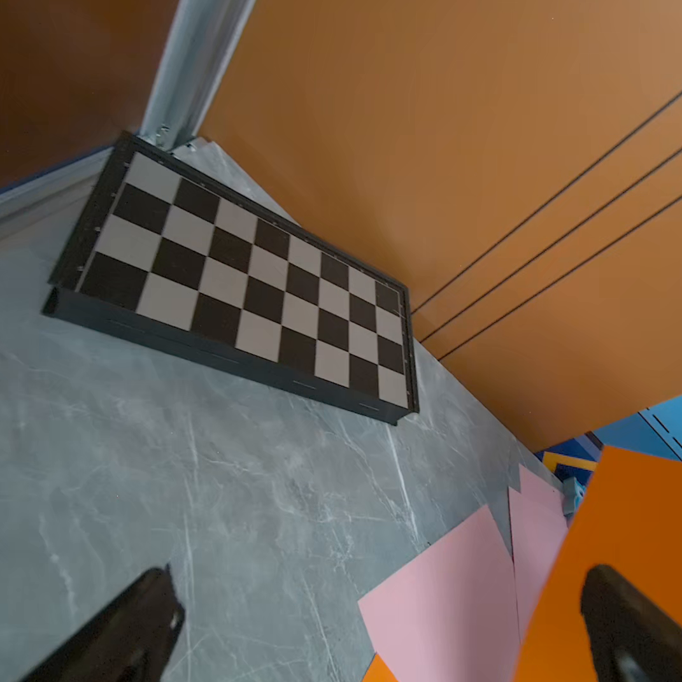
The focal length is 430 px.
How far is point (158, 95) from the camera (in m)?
0.433
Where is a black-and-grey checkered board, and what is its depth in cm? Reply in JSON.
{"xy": [189, 260], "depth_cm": 33.6}
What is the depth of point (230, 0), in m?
0.387
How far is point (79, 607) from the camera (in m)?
0.238
